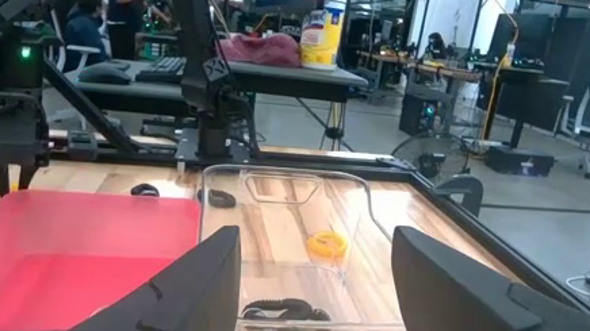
the spot at pixel 176,120 rearward offset from the spot at pixel 466,222:
43.0 cm
d(the spot at pixel 578,42, the spot at pixel 211,200):
471.1 cm
the spot at pixel 391,197 farther than the spot at pixel 458,233 by:
10.5 cm
extra depth of the spot at pixel 578,42 over the spot at pixel 211,200:
359.0 cm
